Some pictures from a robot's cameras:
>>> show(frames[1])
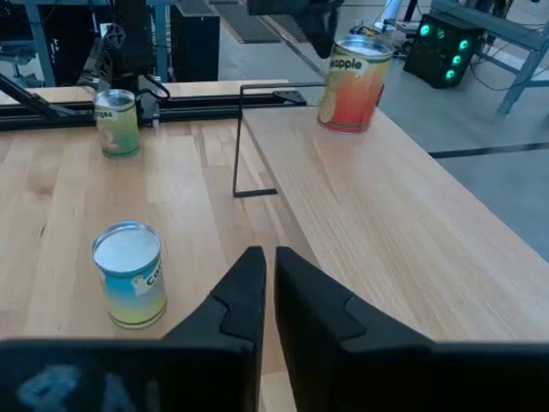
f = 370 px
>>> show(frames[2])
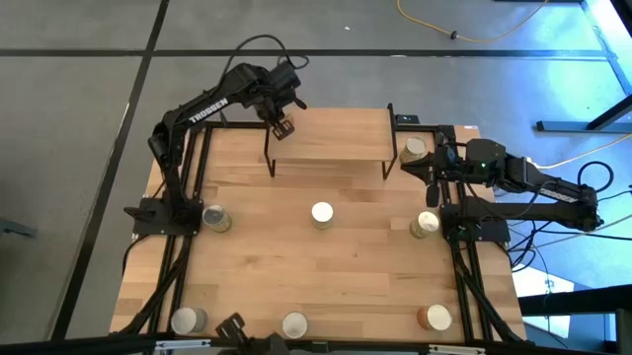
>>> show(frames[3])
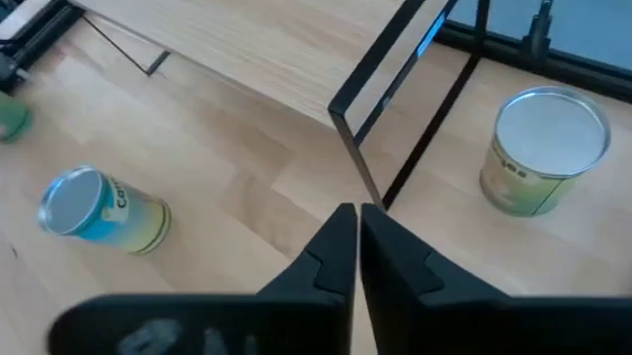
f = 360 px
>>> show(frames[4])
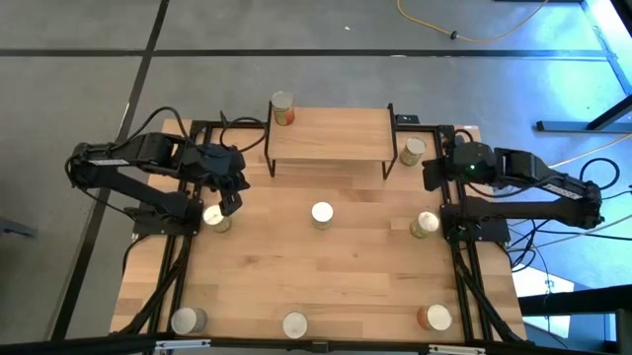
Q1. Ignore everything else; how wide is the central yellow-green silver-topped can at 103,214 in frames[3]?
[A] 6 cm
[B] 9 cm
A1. A

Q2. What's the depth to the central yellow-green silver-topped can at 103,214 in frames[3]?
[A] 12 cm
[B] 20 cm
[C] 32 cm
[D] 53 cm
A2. C

